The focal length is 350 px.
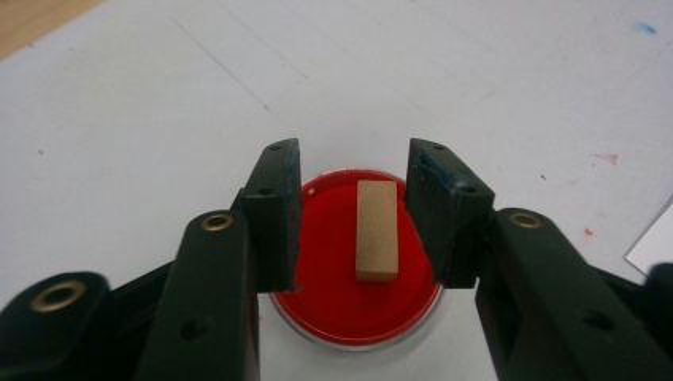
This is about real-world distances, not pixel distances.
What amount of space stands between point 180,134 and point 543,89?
20.3cm

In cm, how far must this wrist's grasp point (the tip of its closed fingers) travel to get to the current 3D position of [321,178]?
5.3

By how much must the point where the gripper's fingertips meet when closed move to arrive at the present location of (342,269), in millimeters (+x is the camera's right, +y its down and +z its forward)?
(-3, 37, 37)

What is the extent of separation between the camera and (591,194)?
0.165 metres

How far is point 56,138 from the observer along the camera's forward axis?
194mm

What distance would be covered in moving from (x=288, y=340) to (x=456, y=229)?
98 mm

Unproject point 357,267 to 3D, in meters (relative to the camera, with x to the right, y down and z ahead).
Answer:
(0.007, 0.027, 0.121)

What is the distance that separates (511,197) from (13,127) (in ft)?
0.911

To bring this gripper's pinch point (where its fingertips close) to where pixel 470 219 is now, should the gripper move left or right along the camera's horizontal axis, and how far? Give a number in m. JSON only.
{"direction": "right", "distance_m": 0.027}

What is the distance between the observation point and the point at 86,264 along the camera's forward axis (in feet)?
0.540

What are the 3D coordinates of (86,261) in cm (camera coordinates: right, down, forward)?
(-12.1, 3.4, 16.5)

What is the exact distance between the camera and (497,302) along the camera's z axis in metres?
0.075

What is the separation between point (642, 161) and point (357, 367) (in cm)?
17.0

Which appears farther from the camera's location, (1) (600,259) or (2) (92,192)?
(2) (92,192)

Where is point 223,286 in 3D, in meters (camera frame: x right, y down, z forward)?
(-0.020, 0.017, 0.060)

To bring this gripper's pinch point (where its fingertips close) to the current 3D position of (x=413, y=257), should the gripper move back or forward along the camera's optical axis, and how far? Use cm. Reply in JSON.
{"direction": "forward", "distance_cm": 3.7}

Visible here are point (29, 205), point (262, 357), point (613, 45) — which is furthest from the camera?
point (613, 45)

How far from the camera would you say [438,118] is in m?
0.186

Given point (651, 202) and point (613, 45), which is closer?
point (651, 202)

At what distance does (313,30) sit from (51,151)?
166 mm

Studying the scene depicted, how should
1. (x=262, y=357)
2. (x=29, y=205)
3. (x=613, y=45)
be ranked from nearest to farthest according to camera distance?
(x=262, y=357)
(x=29, y=205)
(x=613, y=45)

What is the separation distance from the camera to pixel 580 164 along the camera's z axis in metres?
0.172

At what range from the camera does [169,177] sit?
181 mm

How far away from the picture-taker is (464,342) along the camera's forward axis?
14.3 centimetres

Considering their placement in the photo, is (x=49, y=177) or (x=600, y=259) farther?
(x=49, y=177)

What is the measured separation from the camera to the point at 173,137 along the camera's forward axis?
0.190 meters
